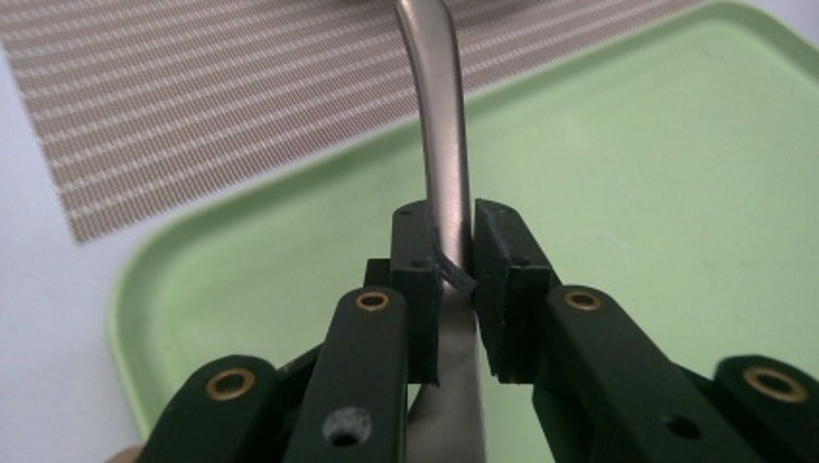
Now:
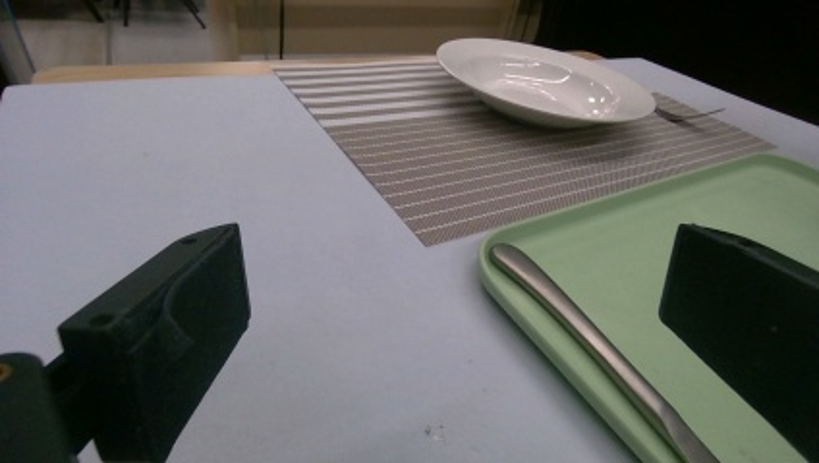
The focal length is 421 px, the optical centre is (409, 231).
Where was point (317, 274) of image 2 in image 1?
out of view
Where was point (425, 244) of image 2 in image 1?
[81, 237]
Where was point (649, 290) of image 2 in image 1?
hidden
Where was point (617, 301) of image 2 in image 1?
hidden
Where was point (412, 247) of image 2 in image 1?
[53, 248]
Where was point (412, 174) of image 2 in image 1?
[113, 86]
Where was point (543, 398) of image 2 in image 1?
out of view
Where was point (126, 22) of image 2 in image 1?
out of view
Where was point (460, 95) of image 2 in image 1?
out of view
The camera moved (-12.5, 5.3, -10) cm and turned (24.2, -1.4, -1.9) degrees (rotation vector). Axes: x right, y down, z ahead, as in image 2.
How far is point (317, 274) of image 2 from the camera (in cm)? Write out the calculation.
Same point in image 1: out of view, so can't triangulate
Estimated depth ≈ 20.9 cm
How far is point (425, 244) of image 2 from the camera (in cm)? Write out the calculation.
Same point in image 1: (81, 237)
Lens distortion: small
Corrected for the turn = (81, 237) rotated by (-24.2, 1.4, 1.9) degrees = (64, 413)
Disparity in x = 64 − 425 = -361 px
Pixels from centre = 64 − 409 = -345 px
Depth = (focal length × move right − pixels from centre × move ahead) ÷ disparity = (421 × (-12.5) − (-345) × (-10)) ÷ (-361) = (-5262.5 − 3450) ÷ (-361) = -8712.5 ÷ (-361) = 24.1 cm
